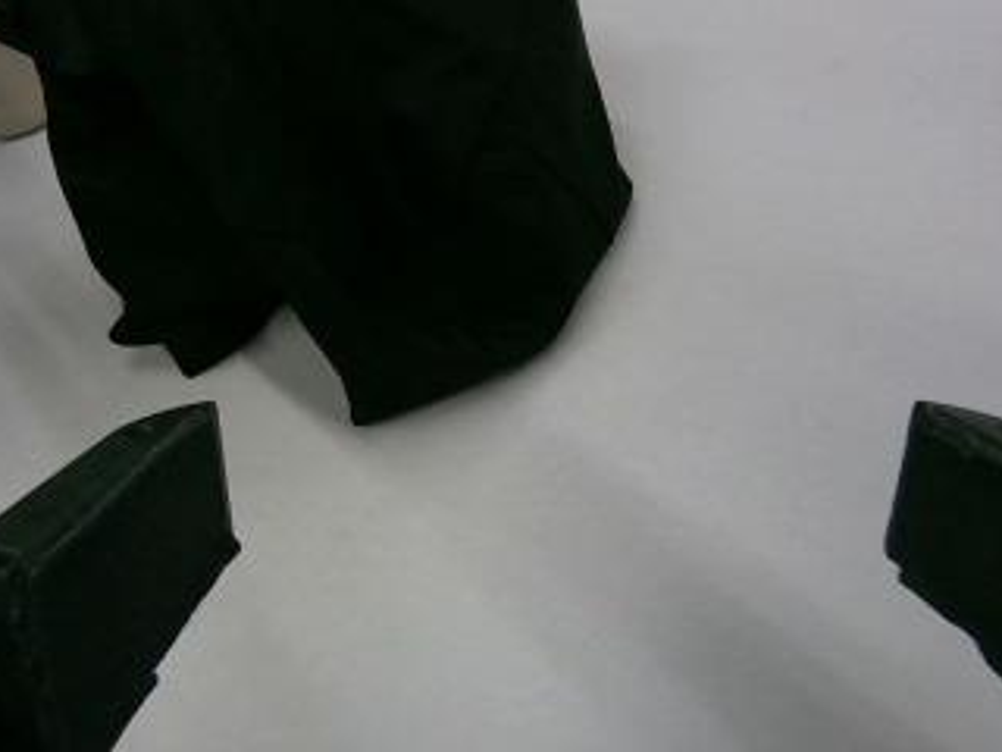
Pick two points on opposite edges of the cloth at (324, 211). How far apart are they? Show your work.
Actual size ~ 17.1 cm
Opposite edges: (73, 211), (624, 211)
Size in pixels = 624 - 73 = 551 px
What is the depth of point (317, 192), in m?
0.169
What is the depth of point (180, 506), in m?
0.078
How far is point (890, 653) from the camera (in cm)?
13.2
